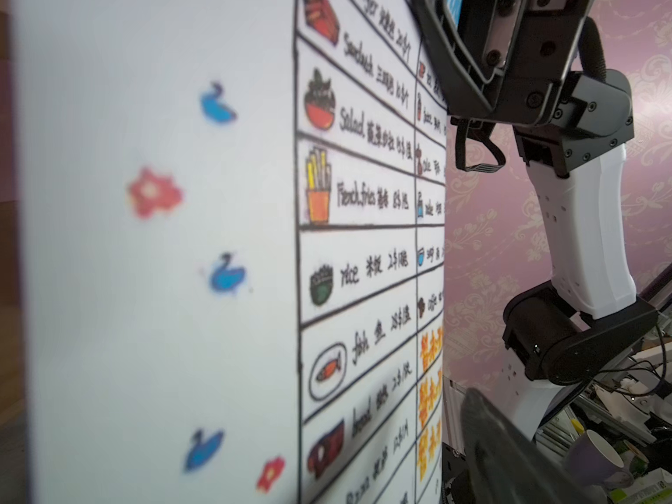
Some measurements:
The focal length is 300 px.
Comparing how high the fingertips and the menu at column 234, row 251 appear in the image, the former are lower.
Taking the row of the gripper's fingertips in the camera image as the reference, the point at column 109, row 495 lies below it.
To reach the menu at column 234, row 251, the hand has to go left.
